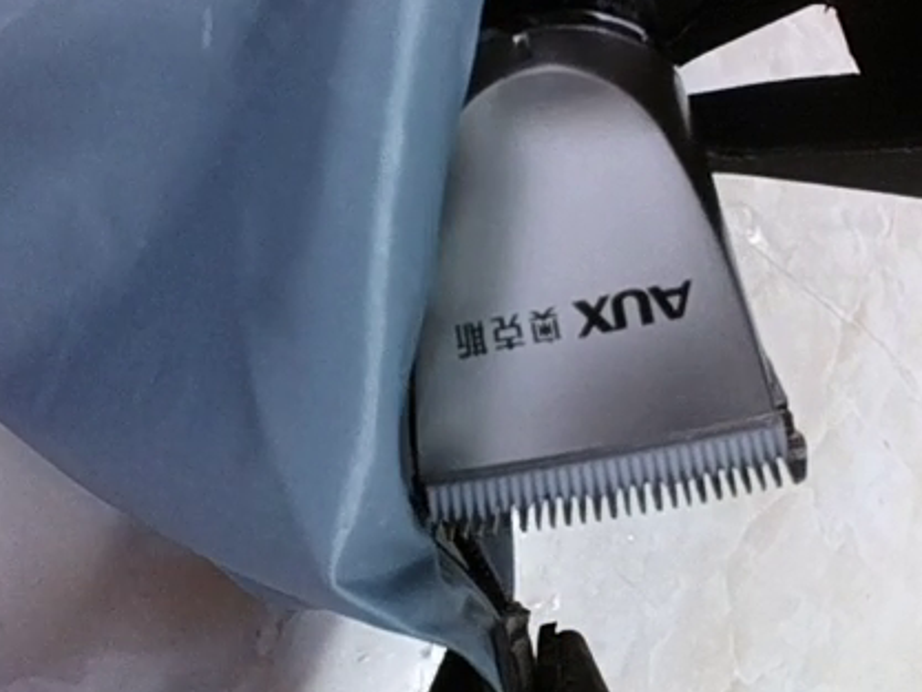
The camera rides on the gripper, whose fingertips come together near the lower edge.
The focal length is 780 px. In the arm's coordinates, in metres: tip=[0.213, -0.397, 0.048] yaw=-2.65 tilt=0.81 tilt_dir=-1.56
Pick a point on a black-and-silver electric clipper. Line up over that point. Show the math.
Black-and-silver electric clipper: pixel (593, 328)
Where the gripper would land: (414, 612)
Offset right in the picture ≈ -0.002 m
Offset up in the picture ≈ 0.041 m
Picture right, in the arm's axes = (cos(yaw), sin(yaw)) = (cos(-2.65), sin(-2.65)) = (-0.882, -0.472)
Picture up, in the arm's axes = (-sin(yaw), cos(yaw)) = (0.472, -0.882)
Move = offset right × picture right + offset up × picture up = -0.002 × (-0.882, -0.472) + 0.041 × (0.472, -0.882) = (0.021, -0.035) m
New position = tip + move = (0.213, -0.397) + (0.021, -0.035) = (0.234, -0.432) m
Length of the move = √(0.021² + (-0.035)²) = 0.041 m
Lined up before moving (within 0.02 m)? 0.041 ≥ 0.02, so no
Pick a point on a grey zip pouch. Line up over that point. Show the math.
Grey zip pouch: pixel (175, 120)
Where the gripper would land: (414, 612)
Offset right in the picture ≈ -0.046 m
Offset up in the picture ≈ 0.069 m
Picture right, in the arm's axes = (cos(yaw), sin(yaw)) = (cos(-2.65), sin(-2.65)) = (-0.882, -0.472)
Picture up, in the arm's axes = (-sin(yaw), cos(yaw)) = (0.472, -0.882)
Move = offset right × picture right + offset up × picture up = -0.046 × (-0.882, -0.472) + 0.069 × (0.472, -0.882) = (0.073, -0.039) m
New position = tip + move = (0.213, -0.397) + (0.073, -0.039) = (0.286, -0.436) m
Length of the move = √(0.073² + (-0.039)²) = 0.083 m
Lined up before moving (within 0.02 m)? 0.083 ≥ 0.02, so no
